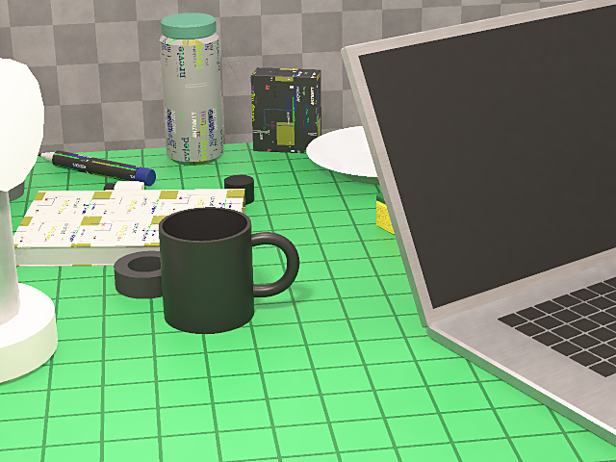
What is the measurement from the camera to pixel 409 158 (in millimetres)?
1010

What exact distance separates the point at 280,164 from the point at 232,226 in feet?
1.082

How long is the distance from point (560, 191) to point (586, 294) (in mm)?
95

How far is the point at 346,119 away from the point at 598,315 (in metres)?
0.808

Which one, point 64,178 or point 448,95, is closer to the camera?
point 448,95

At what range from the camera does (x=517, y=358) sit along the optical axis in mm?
941

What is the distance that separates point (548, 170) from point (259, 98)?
40.0cm

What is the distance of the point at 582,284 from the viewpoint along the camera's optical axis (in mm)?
1054

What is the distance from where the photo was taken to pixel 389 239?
46.30 inches

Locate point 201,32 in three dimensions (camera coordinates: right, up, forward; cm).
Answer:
(-10.6, 19.8, 131.1)

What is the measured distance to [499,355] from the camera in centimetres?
94.5

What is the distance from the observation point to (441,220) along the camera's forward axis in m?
1.015

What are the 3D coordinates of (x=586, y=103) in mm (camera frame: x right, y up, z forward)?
(236, 108, 1110)

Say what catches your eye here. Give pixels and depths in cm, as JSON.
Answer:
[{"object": "jar", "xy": [192, 89], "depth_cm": 132.6}]

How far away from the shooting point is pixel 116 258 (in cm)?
113.0

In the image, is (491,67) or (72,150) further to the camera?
(72,150)

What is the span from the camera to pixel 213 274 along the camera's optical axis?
991 millimetres
